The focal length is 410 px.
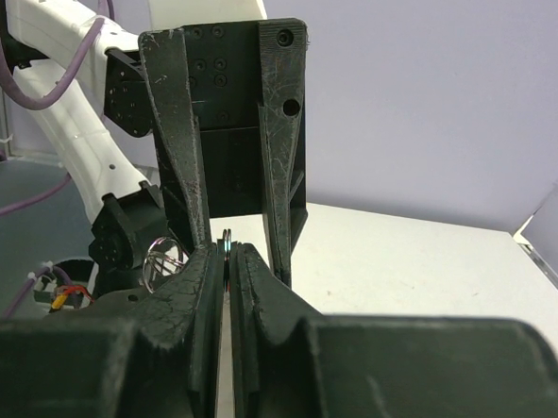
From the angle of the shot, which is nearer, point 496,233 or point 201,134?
point 201,134

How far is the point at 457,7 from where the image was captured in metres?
0.622

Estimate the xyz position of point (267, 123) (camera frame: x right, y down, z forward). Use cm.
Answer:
(-0.5, -3.8, 18.0)

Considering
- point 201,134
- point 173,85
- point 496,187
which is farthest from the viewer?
point 496,187

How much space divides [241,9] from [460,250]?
723 mm

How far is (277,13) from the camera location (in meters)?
0.592

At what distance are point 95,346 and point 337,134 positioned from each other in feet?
2.371

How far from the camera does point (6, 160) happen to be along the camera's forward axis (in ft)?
2.092

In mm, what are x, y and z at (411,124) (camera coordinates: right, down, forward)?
(227, -148, 736)

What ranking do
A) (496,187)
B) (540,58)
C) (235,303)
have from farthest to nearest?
1. (496,187)
2. (540,58)
3. (235,303)

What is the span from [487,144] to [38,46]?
73.8cm

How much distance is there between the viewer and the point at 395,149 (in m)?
0.765

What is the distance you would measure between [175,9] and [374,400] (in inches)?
8.08

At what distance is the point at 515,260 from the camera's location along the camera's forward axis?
834 mm

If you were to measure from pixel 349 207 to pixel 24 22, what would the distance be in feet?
2.061

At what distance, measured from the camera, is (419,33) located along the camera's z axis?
639mm

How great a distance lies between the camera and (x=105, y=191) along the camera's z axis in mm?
416

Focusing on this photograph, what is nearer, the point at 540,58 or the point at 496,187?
the point at 540,58

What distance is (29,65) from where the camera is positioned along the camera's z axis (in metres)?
0.421

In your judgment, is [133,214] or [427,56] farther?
[427,56]

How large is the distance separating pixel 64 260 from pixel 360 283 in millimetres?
430

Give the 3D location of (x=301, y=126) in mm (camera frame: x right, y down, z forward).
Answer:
(10, -39, 198)

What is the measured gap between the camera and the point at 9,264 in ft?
1.587
